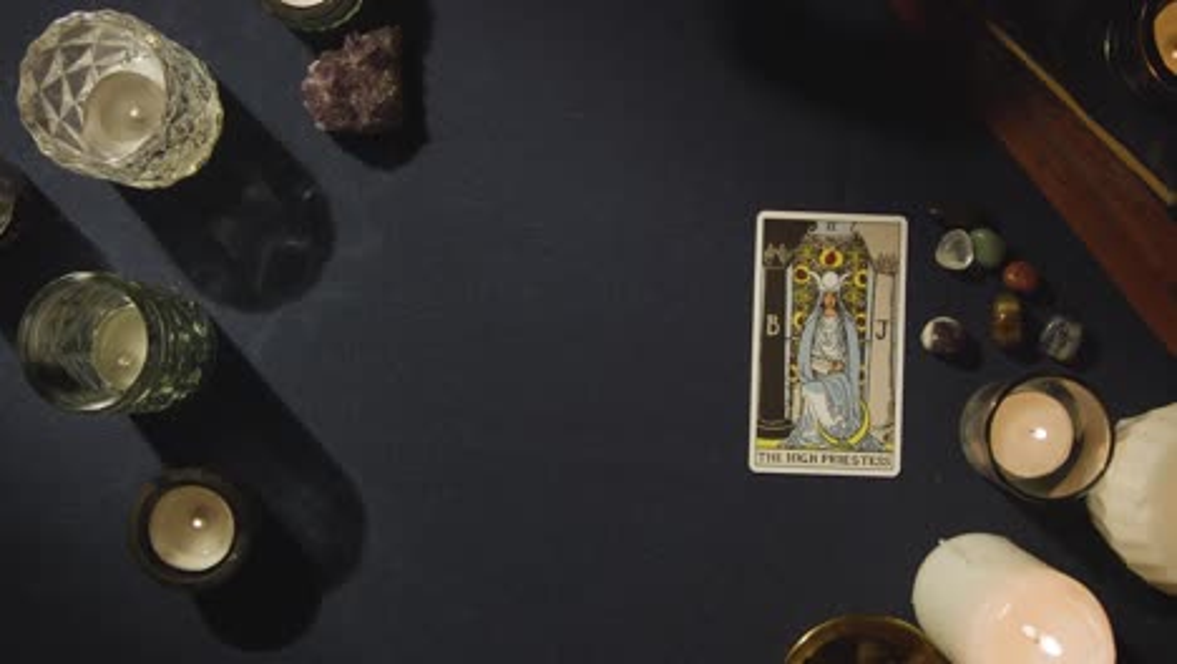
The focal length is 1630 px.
Exceeds 90 millimeters in width: the lit tealight candle at <192, 529>?

no

Exceeds 100 millimeters in width: the glass votive holder at <119, 101>?

no

Exceeds 30 millimeters in width: the small dark crystal at <358, 84>?

yes

Exceeds 80 millimeters in width: the green glass candle holder at <114, 345>?

no

